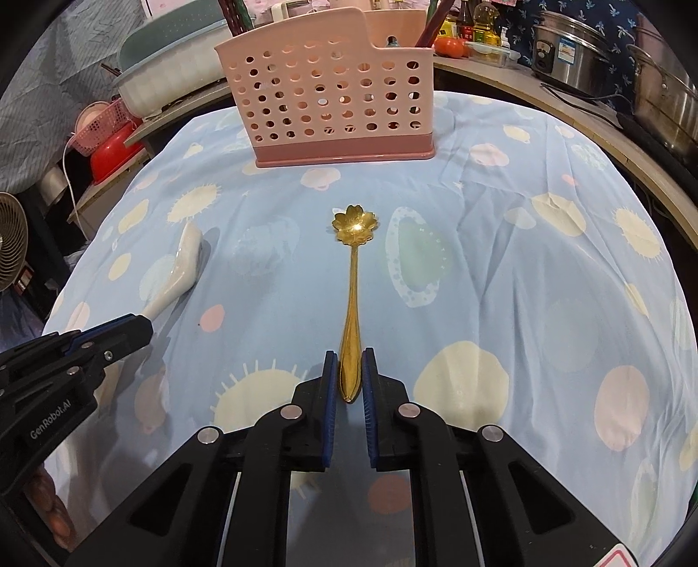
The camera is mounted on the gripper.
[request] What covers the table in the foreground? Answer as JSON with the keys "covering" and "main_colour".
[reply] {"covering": "patterned tablecloth", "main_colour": "light blue"}
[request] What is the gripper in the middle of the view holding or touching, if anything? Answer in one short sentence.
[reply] It is holding a gold spoon by the end of its handle.
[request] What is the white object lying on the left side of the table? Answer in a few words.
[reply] A white spoon
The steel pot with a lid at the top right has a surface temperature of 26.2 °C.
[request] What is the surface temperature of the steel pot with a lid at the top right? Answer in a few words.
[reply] 26.2 °C
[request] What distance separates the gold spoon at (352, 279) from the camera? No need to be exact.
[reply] 158 mm
